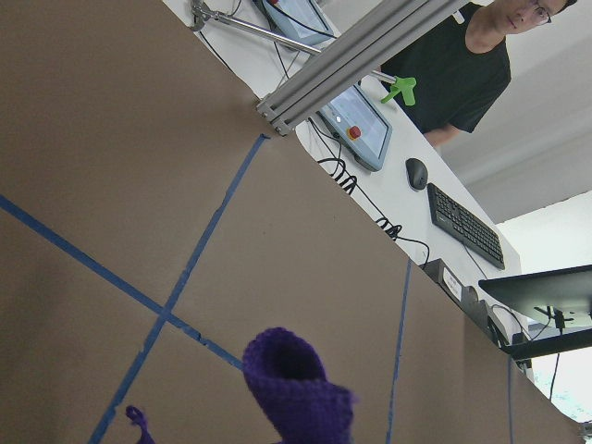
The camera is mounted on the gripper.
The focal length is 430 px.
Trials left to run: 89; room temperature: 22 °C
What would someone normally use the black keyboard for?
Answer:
Typing on a computer
What's the distance to the point at (491,341) from the camera position? Tell me briefly.
Answer:
Roughly 102.2 cm.
From the camera's point of view, is the operator near (462,55) more than 100 cm away? Return a boolean.
Answer:
True
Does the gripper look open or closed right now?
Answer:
It's hard to tell from this view
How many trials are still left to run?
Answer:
There are 89 trials left to run.
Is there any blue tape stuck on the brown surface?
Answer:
Yes, several strips of blue tape run across the brown surface.
So is the point at (457,114) further from the camera than 300 cm, would you say? Return a boolean.
Answer:
False
